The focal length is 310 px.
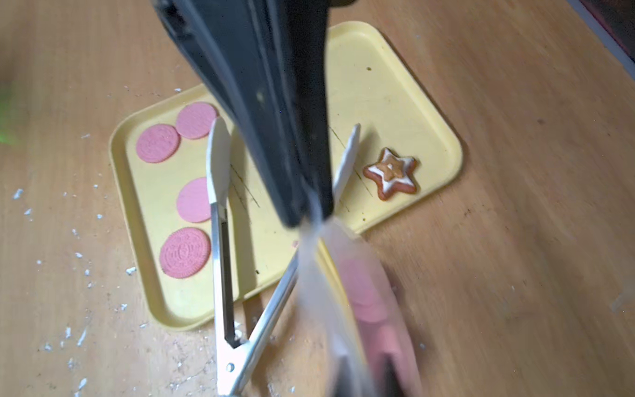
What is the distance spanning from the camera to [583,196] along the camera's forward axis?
262 millimetres

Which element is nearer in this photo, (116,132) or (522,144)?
(522,144)

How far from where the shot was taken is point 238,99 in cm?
6.3

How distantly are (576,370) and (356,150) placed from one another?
24.6cm

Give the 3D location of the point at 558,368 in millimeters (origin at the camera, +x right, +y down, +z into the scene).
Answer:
(186, 123, 219)

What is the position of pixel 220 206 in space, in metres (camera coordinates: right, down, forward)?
(-0.082, 0.006, 0.290)

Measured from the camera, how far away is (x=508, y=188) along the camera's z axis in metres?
0.275

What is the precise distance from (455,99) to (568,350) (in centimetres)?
23.7

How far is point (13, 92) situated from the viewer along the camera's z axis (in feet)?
1.336

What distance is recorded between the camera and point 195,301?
0.284 m

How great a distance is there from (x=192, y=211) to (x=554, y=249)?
0.331 metres

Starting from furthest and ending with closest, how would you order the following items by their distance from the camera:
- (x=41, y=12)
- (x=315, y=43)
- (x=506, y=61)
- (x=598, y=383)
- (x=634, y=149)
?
(x=41, y=12), (x=506, y=61), (x=634, y=149), (x=598, y=383), (x=315, y=43)

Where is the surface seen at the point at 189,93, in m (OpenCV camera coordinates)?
(-0.134, -0.106, 0.359)

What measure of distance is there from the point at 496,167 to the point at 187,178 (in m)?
0.305

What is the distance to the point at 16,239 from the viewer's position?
0.335 meters

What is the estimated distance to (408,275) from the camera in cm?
26.3

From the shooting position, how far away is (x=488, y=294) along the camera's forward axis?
0.247 meters

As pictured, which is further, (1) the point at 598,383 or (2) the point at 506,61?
(2) the point at 506,61

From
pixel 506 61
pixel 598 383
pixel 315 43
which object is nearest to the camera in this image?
pixel 315 43

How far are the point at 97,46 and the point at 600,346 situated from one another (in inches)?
23.44

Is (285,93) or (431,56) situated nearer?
(285,93)

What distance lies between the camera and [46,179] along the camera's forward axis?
356mm

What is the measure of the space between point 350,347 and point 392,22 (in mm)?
381
